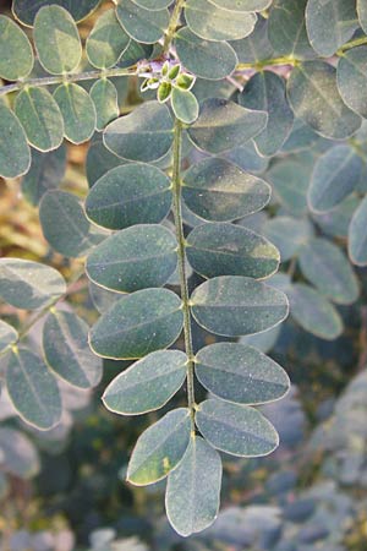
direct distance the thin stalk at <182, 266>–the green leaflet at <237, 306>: 2 cm.
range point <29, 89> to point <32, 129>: 1 cm.
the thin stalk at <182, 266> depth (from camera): 30 cm.
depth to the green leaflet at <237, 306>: 29 cm.
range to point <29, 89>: 30 cm.
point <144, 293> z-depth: 29 cm.
